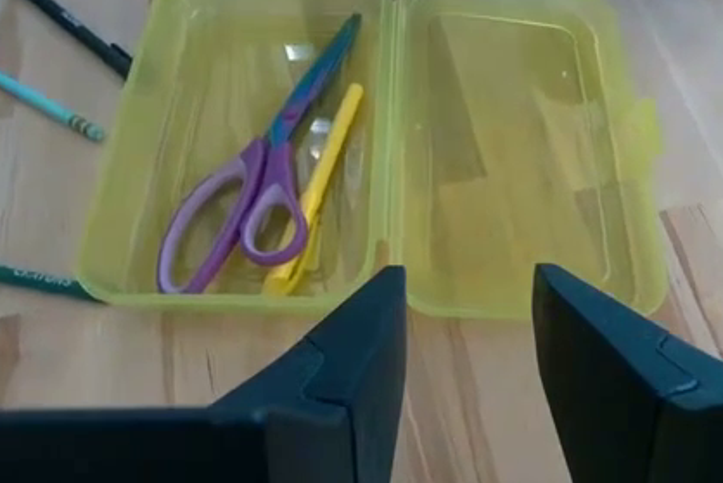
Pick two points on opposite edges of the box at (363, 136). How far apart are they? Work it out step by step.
Physical span ≈ 30.5 cm
Edges: (113, 129), (658, 145)
Span in the image = √((658 − 113)² + (145 − 129)²) = 545 px
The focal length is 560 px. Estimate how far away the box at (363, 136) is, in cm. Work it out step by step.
Distance from the camera = focal length × physical span / span in the image = 560 × 30.5 / 545 = 31.3 cm
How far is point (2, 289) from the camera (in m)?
0.286
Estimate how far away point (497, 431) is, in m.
0.259
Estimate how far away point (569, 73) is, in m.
0.353
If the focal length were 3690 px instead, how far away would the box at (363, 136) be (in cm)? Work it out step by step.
Distance from the camera = focal length × physical span / span in the image = 3690 × 30.5 / 545 = 206.5 cm
